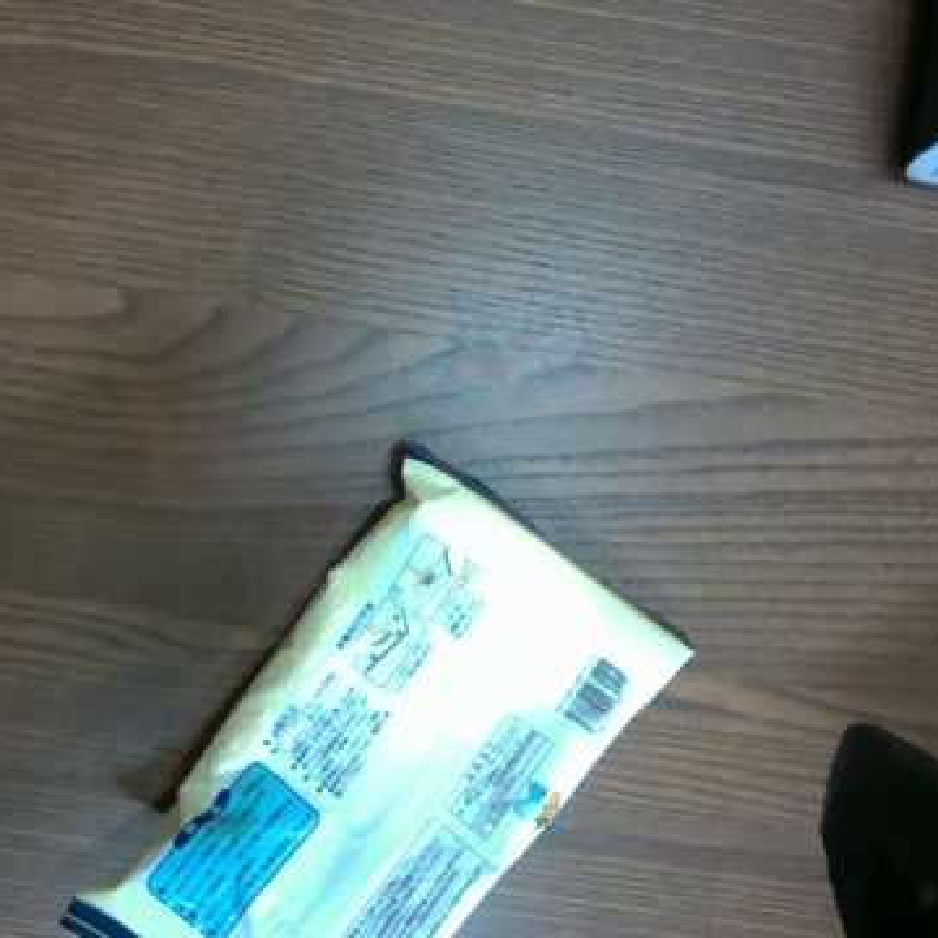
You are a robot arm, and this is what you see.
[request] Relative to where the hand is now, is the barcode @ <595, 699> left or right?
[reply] Right
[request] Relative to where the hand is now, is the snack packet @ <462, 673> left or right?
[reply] Right
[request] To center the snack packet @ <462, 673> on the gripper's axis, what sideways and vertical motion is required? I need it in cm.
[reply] Right 3.5cm, down 13.6cm
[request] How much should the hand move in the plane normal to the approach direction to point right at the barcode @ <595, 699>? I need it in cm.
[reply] Right 8.3cm, down 13.9cm
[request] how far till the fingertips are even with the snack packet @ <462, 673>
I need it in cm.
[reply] 18.2cm
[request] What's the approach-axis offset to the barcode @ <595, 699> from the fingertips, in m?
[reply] 0.171m
